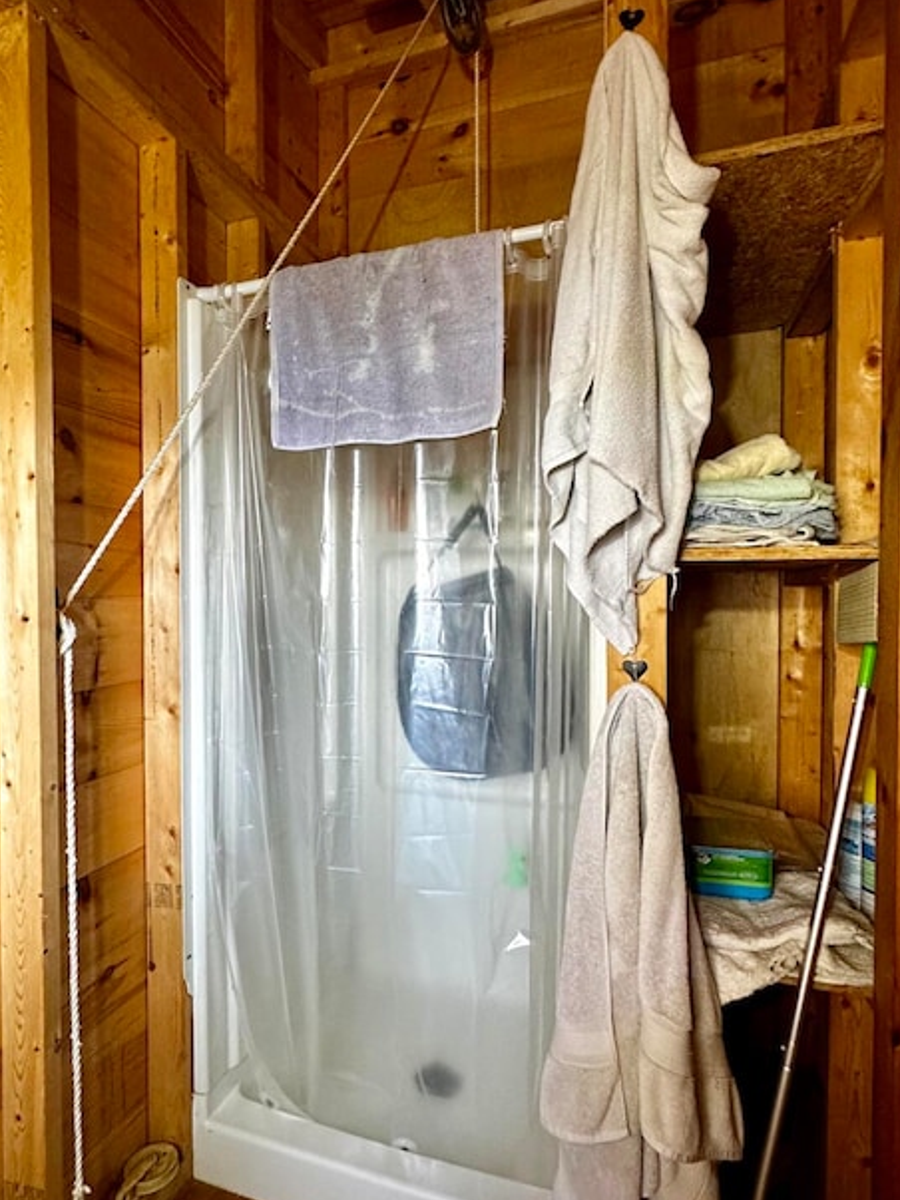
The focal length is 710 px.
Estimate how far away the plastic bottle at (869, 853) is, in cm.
113.4
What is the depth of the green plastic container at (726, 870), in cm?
121.2
